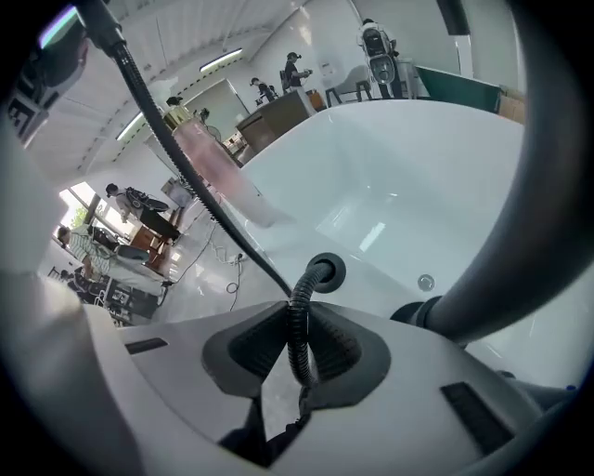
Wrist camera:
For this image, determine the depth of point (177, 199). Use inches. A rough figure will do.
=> Depth: 156 inches.
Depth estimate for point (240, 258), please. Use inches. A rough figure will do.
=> About 43 inches.
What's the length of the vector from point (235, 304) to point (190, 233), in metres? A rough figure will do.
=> It's about 2.01 metres.
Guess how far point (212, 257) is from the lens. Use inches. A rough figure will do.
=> Maybe 54 inches.
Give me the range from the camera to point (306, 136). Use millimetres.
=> 610 millimetres or so.
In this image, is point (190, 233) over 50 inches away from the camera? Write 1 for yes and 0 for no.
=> 1
